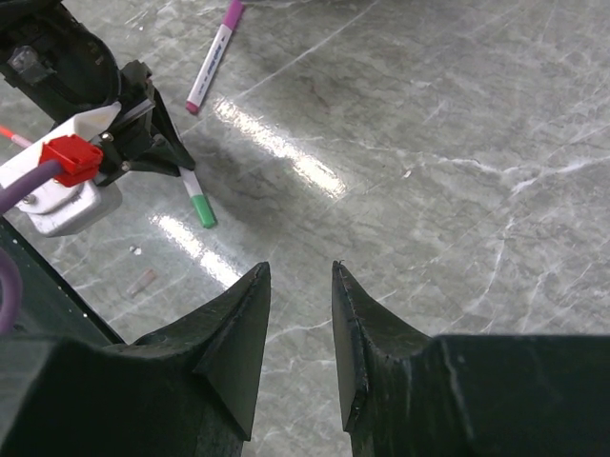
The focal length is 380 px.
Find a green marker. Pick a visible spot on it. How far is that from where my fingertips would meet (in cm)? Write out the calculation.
Where the fingertips would meet: at (298, 273), depth: about 14.9 cm
Green marker: at (197, 197), depth: about 34.9 cm
Ahead = object depth - fingertip depth = 34.9 - 14.9 = 20.0 cm
Right of the fingertips: about -10.1 cm
Down from the fingertips: about -4.6 cm
Total distance = sqrt(ahead^2 + right^2 + down^2) = sqrt(20.0^2 + (-10.1)^2 + (-4.6)^2) = 22.9 cm
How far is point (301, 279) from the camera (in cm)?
32.7
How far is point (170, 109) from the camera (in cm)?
38.1
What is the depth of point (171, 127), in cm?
33.7
